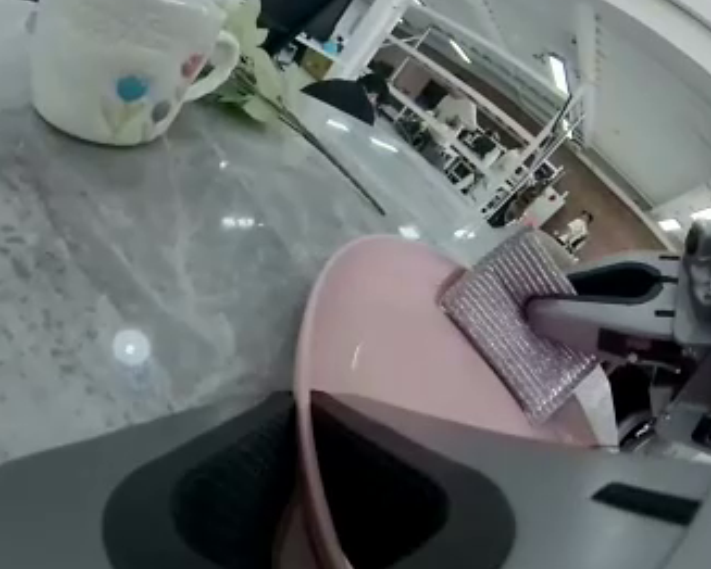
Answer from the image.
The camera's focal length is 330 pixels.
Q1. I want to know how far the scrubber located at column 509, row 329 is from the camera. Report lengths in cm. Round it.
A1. 23 centimetres

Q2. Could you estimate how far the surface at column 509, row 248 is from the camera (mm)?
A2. 235 millimetres

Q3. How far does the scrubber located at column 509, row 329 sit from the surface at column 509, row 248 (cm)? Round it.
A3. 6 centimetres

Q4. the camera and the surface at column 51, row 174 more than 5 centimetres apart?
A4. Yes

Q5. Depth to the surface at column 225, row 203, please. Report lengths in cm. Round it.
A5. 17 centimetres

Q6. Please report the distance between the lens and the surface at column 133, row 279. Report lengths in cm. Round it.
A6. 11 centimetres

